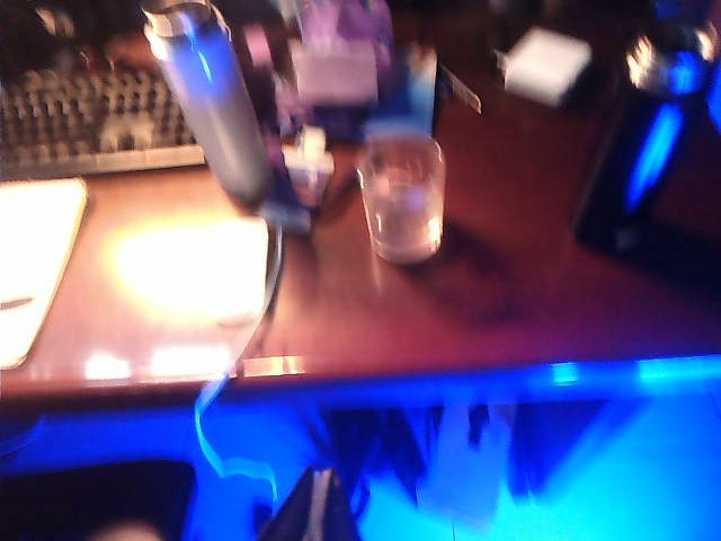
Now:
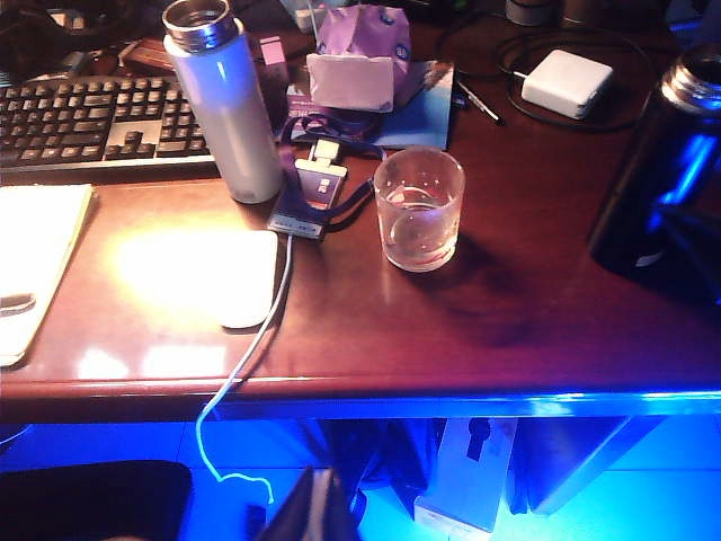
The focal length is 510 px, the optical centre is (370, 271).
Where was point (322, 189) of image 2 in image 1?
[311, 182]
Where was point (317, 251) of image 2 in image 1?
[307, 245]
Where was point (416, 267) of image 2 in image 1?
[405, 259]
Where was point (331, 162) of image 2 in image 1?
[319, 154]
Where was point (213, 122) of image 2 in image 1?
[199, 115]
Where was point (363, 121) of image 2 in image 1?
[348, 111]
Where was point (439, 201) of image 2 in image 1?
[422, 185]
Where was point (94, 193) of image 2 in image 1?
[89, 192]
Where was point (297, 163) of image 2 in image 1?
[286, 156]
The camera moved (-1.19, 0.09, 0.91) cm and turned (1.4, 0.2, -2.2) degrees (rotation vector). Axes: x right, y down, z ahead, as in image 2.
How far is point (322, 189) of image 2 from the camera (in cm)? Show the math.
Same point in image 1: (311, 182)
Lens distortion: small
Without the rotation = (311, 182) rotated by (-1.4, -0.2, 2.2) degrees = (313, 193)
Parallax in x = 313 - 322 = -9 px, too small to triangulate
Depth: about 56.3 cm
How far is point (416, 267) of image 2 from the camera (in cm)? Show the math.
Same point in image 1: (405, 259)
Lens distortion: small
Without the rotation = (405, 259) rotated by (-1.4, -0.2, 2.2) degrees = (403, 273)
Parallax in x = 403 - 416 = -13 px
Pixels from centre = 403 - 370 = 33 px
Depth = (focal length * move right - pixels from centre * move ahead) / parallax = (510 * (-1.19) - 33 * 0.91) / (-13) = (-606.9 - 30.03) / (-13) = -636.93 / (-13) = 49.0 cm
